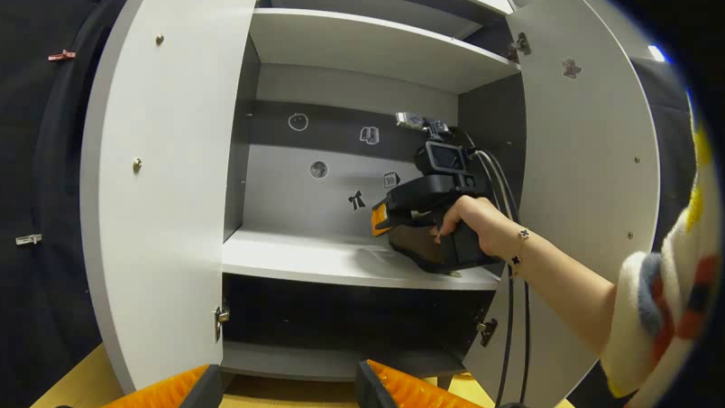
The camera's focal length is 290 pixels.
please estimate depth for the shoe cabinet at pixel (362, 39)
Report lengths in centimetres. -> Roughly 19.5 cm.
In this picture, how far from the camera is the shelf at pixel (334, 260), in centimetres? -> Roughly 18.9 cm.
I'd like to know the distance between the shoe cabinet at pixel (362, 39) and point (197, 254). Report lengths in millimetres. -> Roughly 209 mm.
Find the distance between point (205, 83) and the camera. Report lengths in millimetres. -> Roughly 94 mm.
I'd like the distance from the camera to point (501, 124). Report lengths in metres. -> Roughly 0.219 m.
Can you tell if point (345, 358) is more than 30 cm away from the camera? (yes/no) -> No.
